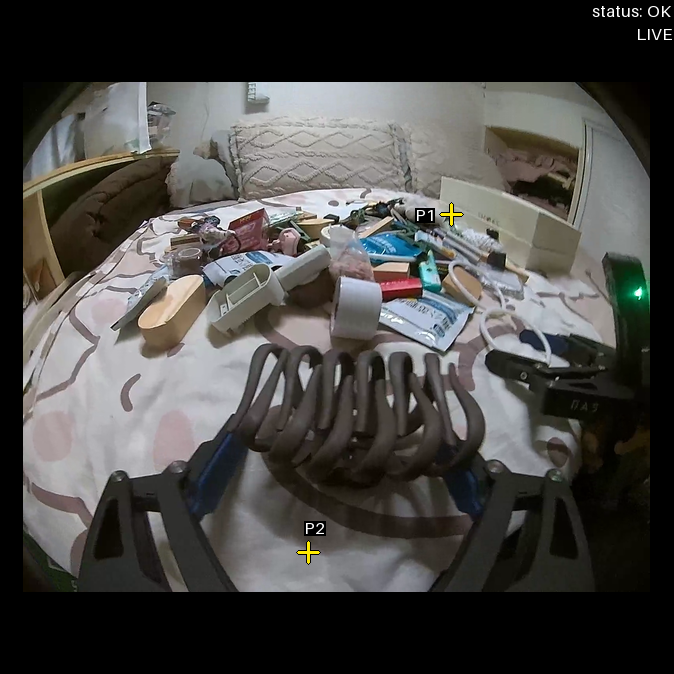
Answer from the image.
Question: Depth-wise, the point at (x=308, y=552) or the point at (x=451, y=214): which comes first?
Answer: The point at (x=308, y=552)

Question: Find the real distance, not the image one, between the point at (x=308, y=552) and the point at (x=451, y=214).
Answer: Approximately 648mm

